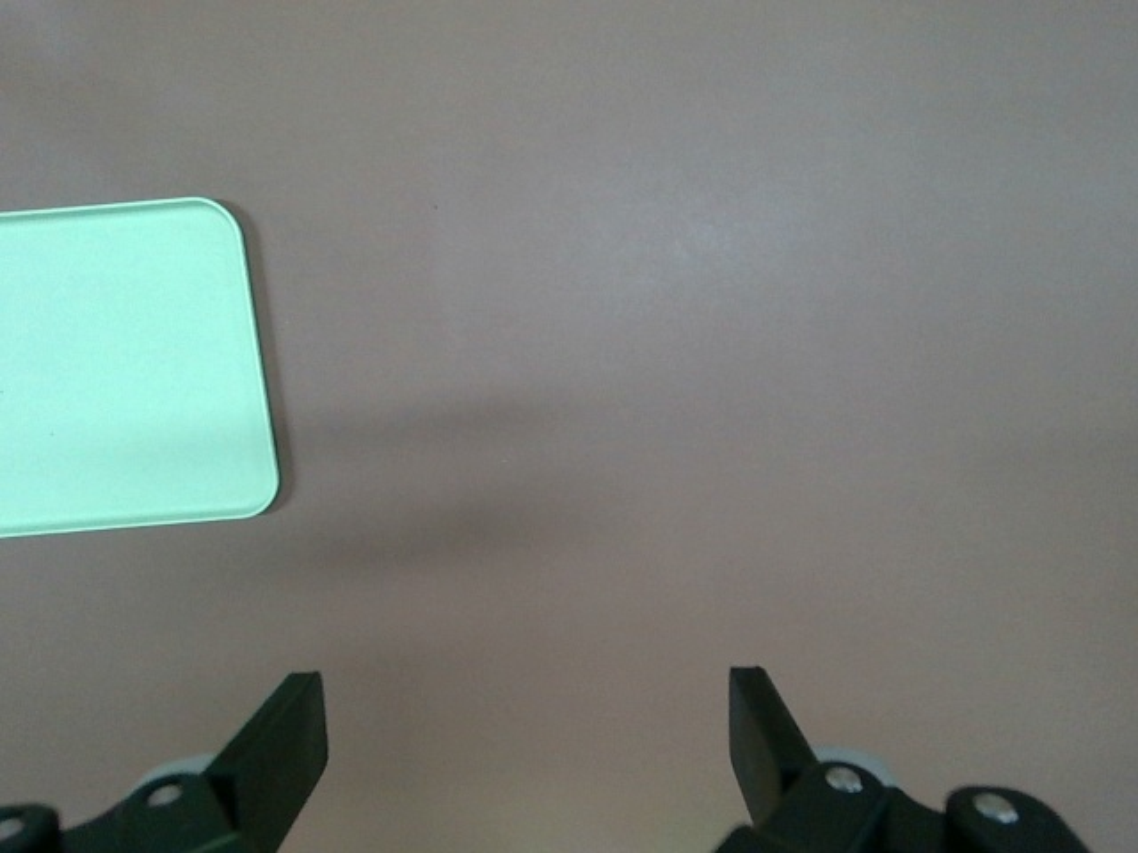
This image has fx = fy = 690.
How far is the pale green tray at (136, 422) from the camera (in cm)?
57.6
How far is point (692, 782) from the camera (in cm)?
64.0
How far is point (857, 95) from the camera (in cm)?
53.5
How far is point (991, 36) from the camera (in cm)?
52.7
